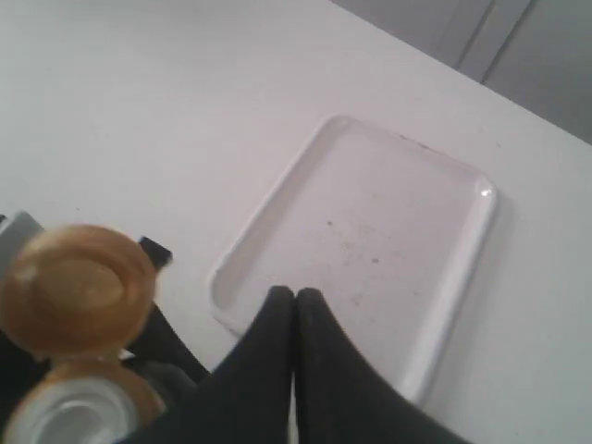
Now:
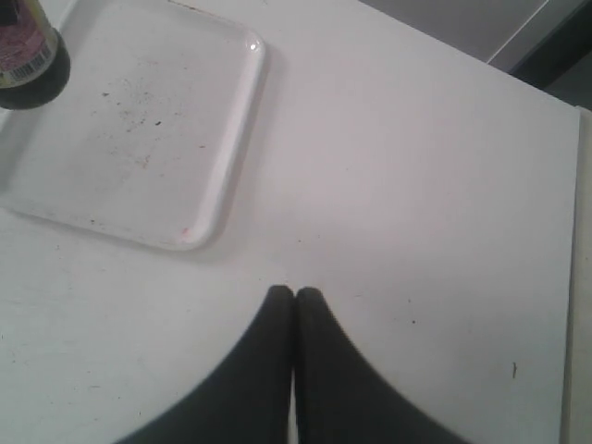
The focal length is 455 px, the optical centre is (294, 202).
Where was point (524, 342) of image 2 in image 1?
out of view
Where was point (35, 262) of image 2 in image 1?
hidden
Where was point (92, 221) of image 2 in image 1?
hidden
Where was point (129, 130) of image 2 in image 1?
[346, 264]
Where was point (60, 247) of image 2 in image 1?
hidden
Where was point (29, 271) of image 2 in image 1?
hidden
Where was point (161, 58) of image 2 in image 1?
[386, 192]
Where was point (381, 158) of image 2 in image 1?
out of view
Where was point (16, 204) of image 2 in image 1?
[235, 323]
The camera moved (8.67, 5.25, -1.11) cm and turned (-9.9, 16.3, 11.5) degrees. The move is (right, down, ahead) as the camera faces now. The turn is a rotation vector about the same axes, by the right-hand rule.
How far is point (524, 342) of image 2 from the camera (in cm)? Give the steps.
In image 1: out of view, so can't triangulate
Depth by eye ≈ 44.7 cm
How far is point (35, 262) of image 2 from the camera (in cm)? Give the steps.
In image 1: hidden, so can't triangulate
Depth by eye ≈ 36.7 cm
